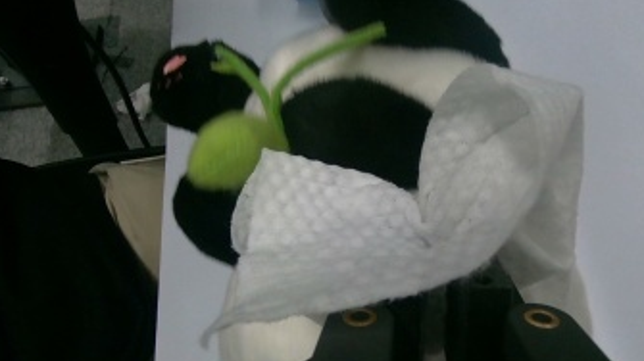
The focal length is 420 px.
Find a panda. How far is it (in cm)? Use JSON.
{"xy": [360, 100], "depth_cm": 13.4}
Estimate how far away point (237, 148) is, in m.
0.15
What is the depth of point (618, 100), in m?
0.29
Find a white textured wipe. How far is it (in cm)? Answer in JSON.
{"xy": [348, 242], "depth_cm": 8.8}
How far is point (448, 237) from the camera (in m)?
0.09
